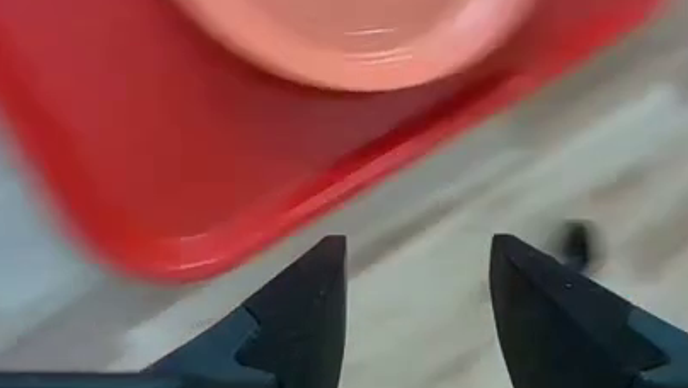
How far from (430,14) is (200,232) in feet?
0.654

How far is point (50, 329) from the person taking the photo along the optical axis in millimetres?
320

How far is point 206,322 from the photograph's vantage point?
13.48 inches

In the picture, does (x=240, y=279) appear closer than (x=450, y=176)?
Yes

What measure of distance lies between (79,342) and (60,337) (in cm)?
1.0

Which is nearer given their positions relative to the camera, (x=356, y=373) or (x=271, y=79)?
(x=271, y=79)

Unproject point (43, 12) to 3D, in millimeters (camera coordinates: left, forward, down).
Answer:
(163, 303, -99)

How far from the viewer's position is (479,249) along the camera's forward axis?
1.272 ft

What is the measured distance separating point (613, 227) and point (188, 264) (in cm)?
31.3

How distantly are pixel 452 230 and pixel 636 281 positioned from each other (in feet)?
0.556

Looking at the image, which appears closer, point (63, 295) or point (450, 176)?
point (63, 295)

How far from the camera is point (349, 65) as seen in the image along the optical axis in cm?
33.2

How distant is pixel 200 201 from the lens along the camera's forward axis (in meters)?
0.333

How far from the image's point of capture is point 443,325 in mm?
385

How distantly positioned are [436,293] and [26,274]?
0.249m

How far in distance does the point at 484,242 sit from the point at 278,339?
0.341 m

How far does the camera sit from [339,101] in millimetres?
351

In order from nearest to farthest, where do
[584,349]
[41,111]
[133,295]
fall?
[584,349]
[41,111]
[133,295]

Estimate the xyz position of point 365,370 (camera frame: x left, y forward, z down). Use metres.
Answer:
(-0.015, 0.372, 0.116)

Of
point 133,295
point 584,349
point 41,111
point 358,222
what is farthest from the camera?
point 358,222

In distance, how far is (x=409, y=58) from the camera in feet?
1.118

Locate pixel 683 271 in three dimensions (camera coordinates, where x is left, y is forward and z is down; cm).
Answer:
(-28.0, 44.0, 6.4)

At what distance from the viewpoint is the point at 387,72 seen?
0.333 metres
